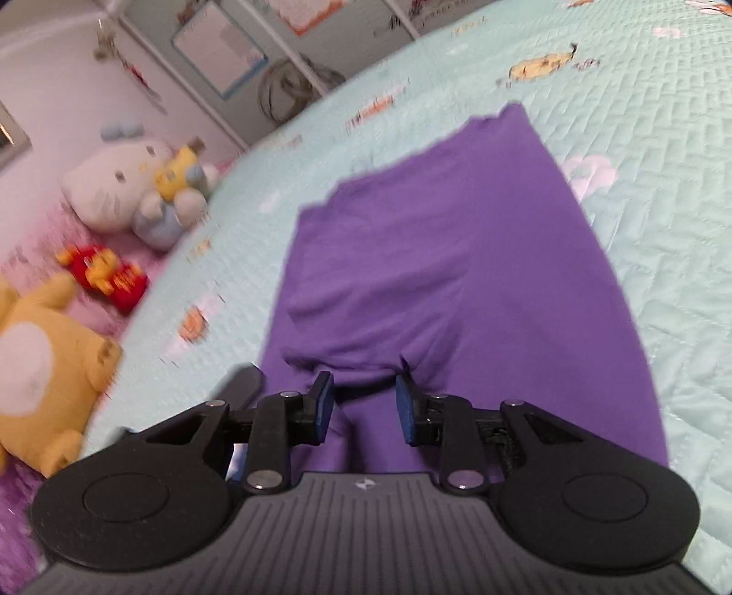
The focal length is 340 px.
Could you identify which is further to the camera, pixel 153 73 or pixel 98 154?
pixel 153 73

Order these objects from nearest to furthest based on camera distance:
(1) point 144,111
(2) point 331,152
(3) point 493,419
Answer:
(3) point 493,419 → (2) point 331,152 → (1) point 144,111

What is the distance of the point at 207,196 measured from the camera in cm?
109.7

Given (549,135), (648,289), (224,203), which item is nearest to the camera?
(648,289)

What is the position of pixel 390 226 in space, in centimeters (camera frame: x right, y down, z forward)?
(1.6, -5.4, 25.1)

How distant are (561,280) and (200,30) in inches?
96.96

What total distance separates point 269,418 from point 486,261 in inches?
5.30

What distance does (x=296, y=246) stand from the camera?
0.341 meters

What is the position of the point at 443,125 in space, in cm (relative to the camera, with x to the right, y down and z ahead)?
(8.4, -19.4, 33.9)

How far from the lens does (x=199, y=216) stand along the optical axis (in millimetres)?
1033

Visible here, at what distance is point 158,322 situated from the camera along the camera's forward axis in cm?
57.7

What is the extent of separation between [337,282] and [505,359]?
0.449ft

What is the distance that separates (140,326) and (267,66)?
1845mm

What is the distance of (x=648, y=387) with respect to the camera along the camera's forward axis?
89 mm

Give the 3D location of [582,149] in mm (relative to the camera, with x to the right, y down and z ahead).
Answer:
(151, -106, 188)

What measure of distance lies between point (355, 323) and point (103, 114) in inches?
78.66

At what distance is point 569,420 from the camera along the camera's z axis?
0.337ft

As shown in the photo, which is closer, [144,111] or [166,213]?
[166,213]

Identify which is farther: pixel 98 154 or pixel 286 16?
pixel 286 16

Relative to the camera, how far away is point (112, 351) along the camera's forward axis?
2.127ft

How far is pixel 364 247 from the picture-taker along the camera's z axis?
0.836 feet

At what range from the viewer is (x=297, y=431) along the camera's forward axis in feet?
0.303

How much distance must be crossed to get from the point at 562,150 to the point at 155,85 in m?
2.393
